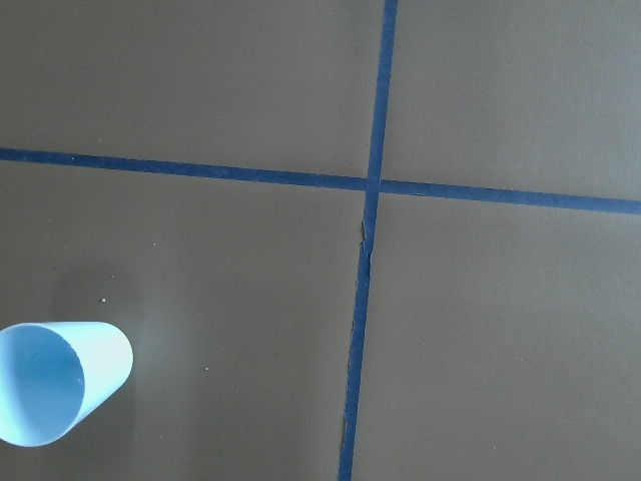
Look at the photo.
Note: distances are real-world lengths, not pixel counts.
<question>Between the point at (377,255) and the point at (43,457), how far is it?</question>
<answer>31.4 cm</answer>
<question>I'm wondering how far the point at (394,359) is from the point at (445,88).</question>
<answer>21.3 cm</answer>
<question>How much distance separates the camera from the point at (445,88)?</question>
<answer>35.9 cm</answer>
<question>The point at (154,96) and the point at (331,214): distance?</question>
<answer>17.3 cm</answer>
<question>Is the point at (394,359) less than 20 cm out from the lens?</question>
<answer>no</answer>
